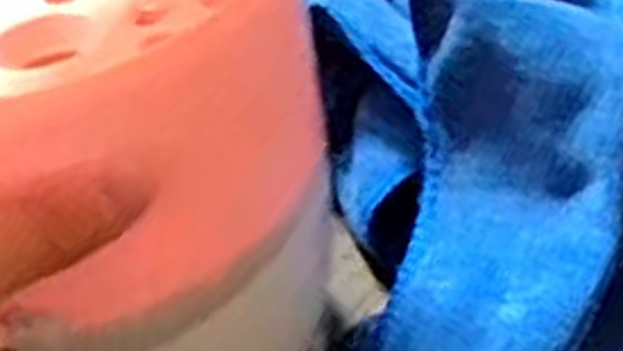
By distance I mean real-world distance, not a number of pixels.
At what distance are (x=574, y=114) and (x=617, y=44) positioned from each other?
2.8 cm

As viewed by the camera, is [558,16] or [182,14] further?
[558,16]

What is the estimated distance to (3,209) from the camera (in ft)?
0.979

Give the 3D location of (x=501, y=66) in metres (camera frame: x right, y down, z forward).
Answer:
(0.059, -0.034, 0.421)

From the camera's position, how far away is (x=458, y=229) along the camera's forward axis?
1.414 ft

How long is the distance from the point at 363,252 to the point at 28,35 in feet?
0.597

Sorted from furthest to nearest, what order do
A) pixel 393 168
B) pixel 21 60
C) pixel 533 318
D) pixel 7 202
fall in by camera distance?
pixel 393 168 > pixel 533 318 > pixel 21 60 > pixel 7 202

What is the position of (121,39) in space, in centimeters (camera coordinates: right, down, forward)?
(-4.8, -3.4, 33.4)

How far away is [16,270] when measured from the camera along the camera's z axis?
29.7 centimetres

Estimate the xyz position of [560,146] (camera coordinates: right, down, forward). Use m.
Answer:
(0.076, -0.009, 0.414)

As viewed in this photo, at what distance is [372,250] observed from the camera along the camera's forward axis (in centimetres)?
48.6

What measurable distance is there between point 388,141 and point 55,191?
20.4 centimetres

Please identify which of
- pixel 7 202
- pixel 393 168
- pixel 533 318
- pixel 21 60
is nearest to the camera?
pixel 7 202

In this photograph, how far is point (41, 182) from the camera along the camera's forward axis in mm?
303

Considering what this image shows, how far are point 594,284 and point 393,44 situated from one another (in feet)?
0.396

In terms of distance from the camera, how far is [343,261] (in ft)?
1.599

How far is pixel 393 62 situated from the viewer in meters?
0.472

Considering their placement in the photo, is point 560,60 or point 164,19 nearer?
point 164,19

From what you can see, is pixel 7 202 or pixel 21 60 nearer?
pixel 7 202

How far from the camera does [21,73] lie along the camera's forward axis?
1.071 ft

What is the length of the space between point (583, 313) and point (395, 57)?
121 millimetres

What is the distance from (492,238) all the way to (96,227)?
155 mm

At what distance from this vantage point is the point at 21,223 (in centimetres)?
29.9
